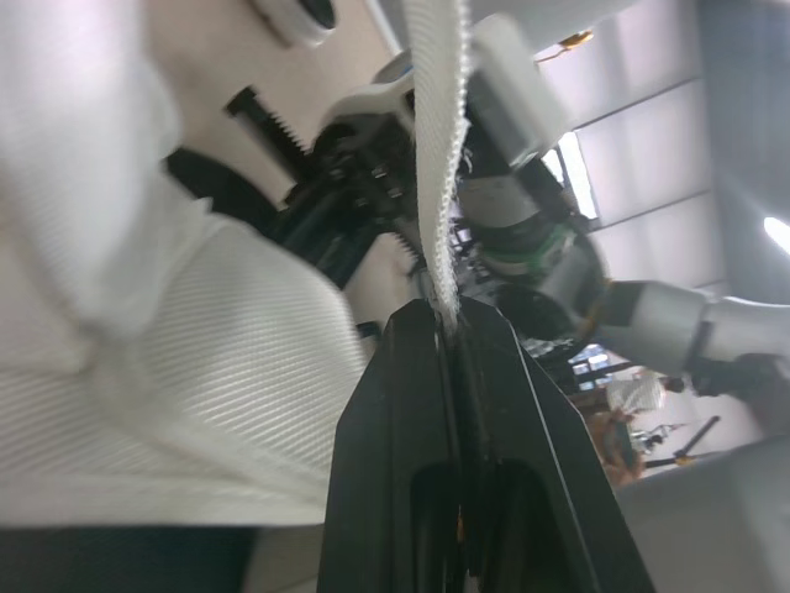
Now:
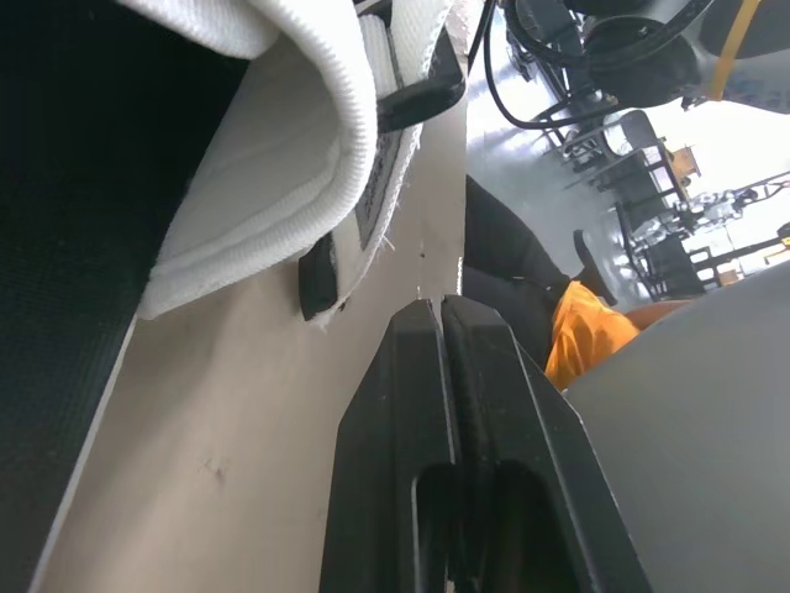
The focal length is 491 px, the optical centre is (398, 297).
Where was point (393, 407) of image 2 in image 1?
on the gripper
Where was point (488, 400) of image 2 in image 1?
on the gripper
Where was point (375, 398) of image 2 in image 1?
on the gripper
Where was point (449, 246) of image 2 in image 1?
hidden
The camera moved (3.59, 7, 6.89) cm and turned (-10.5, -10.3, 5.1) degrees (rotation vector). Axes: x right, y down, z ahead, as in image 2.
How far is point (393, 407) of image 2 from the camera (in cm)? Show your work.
Same point in image 1: it moves with the camera, so can't triangulate
Estimated depth ≈ 6.3 cm
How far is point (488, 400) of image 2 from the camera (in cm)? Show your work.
Same point in image 1: it moves with the camera, so can't triangulate
Estimated depth ≈ 6.3 cm
